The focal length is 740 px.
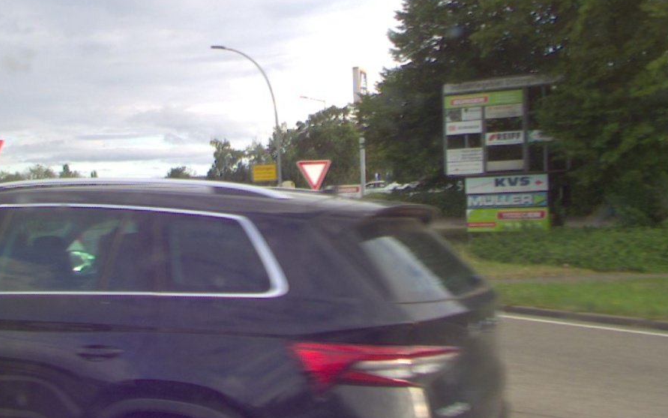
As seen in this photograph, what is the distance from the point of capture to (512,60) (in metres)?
27.9

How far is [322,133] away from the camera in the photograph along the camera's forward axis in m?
54.0

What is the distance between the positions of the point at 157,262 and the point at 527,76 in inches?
937

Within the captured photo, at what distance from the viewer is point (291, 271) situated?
8.38 ft

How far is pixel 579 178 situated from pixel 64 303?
2539 cm

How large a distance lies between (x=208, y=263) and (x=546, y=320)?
887 cm

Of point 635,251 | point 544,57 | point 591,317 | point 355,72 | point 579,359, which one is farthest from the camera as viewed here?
point 355,72

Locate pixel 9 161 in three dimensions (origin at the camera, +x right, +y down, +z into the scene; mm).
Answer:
(-5779, -812, 12348)

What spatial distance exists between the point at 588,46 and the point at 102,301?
2036 centimetres

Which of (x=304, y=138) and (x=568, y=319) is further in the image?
(x=304, y=138)

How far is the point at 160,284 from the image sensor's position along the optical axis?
276 cm

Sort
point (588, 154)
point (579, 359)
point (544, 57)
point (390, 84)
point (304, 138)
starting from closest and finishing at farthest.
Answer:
point (579, 359) < point (588, 154) < point (544, 57) < point (390, 84) < point (304, 138)

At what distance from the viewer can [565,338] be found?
31.8ft

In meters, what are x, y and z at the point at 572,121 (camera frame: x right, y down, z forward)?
(6.49, -2.35, 22.28)

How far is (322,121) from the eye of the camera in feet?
184

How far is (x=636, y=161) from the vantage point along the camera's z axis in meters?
20.7

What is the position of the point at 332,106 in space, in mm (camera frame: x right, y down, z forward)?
(-320, -7607, 58294)

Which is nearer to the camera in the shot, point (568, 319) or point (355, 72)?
point (568, 319)

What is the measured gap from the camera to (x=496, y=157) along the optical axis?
91.4 feet

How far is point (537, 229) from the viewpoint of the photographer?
2147 centimetres

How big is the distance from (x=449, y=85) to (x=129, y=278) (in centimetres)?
2430

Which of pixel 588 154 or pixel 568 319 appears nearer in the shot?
pixel 568 319

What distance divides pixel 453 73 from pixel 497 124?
731cm
